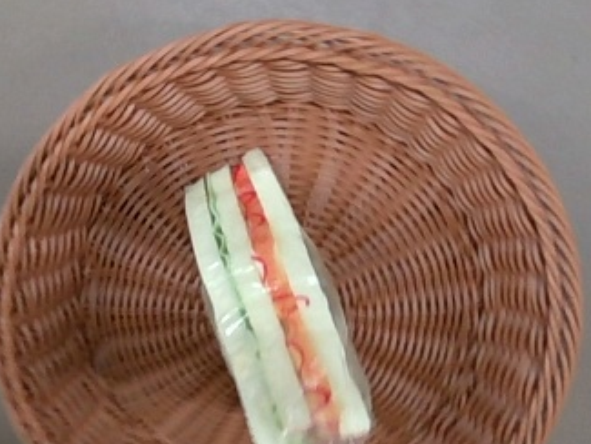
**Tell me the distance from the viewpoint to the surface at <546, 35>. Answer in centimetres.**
37.8 cm

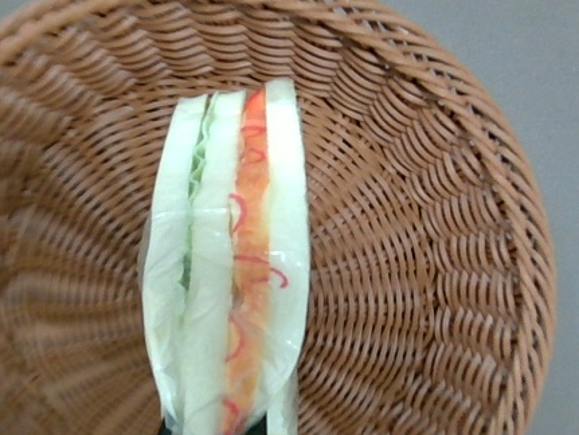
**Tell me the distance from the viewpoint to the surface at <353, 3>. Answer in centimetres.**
20.3 cm

